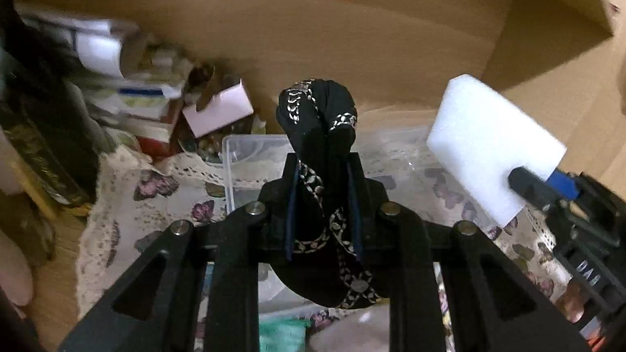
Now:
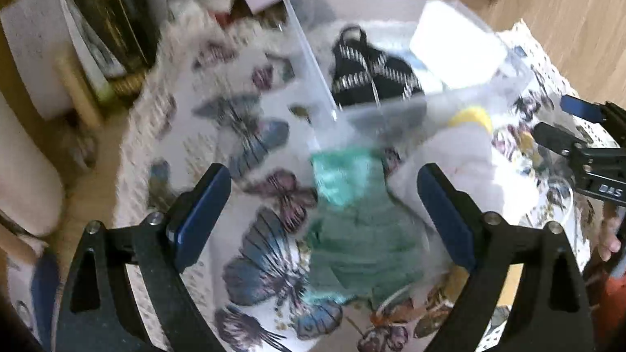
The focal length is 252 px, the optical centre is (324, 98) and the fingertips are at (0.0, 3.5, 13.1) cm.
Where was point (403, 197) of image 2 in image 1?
out of view
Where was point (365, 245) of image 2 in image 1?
out of view
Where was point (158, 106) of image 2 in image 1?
[104, 232]
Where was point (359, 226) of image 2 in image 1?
out of view
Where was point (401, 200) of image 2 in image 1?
out of view
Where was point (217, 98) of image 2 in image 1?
[157, 231]
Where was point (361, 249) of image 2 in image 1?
out of view
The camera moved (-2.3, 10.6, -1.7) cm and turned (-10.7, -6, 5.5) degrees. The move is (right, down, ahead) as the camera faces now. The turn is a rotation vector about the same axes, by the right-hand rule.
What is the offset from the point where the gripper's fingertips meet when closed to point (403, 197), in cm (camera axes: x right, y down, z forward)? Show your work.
Match in image 1: out of view, so can't triangulate
Depth by eye ≈ 16.9 cm
Right of the camera ≈ 5.8 cm
Down from the camera ≈ 7.3 cm
Offset = (right, down, depth) − fingertips = (5.8, 7.3, 16.9) − (0.0, 3.5, 13.1) = (5.8, 3.8, 3.8) cm
Between the fingers? no
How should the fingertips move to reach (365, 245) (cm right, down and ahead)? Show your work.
Match in image 1: out of view, so can't triangulate
Depth by eye ≈ 14.9 cm
Right of the camera ≈ 2.7 cm
Down from the camera ≈ 10.0 cm
Offset = (right, down, depth) − fingertips = (2.7, 10.0, 14.9) − (0.0, 3.5, 13.1) = (2.7, 6.5, 1.8) cm
Between the fingers? no
